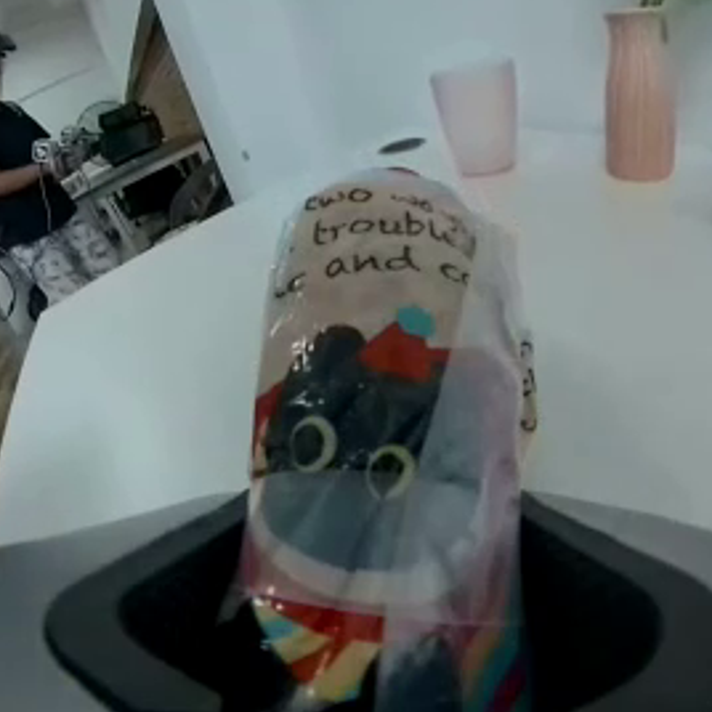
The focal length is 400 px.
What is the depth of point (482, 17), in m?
0.421
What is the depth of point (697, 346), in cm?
14.8
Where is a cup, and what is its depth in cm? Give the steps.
Position in the image: (476, 118)
Endpoints: (441, 127), (517, 112)
Size in pixels = sqrt((517 - 441)^2 + (127 - 112)^2) = 77 px
Real size: about 6.9 cm
Distance = focal length * real size / size in pixels = 400 * 6.9 / 77 = 35.8 cm
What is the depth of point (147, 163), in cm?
194.9
